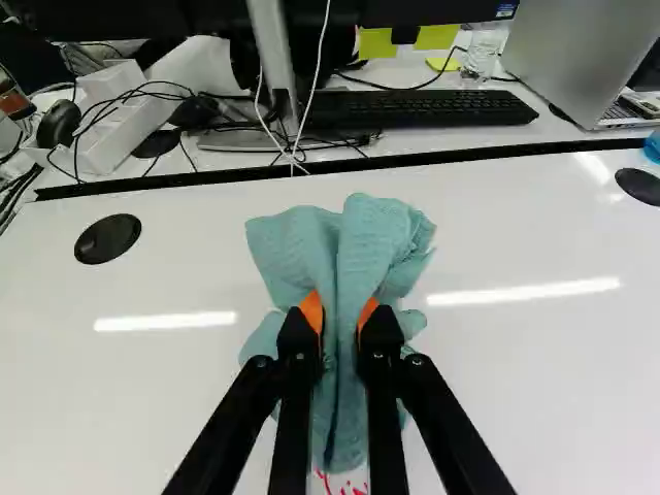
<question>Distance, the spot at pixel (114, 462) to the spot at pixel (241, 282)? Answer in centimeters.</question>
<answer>approximately 19 cm</answer>
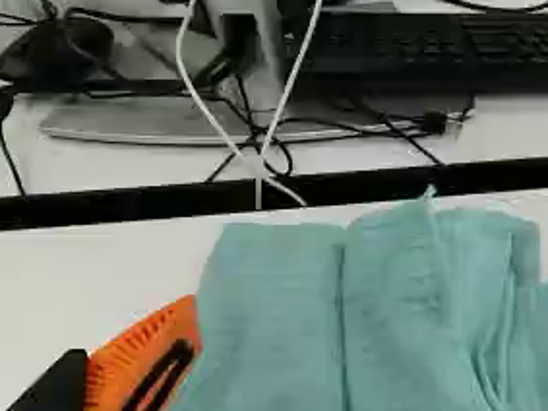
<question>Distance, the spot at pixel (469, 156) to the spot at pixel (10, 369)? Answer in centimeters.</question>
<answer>approximately 30 cm</answer>
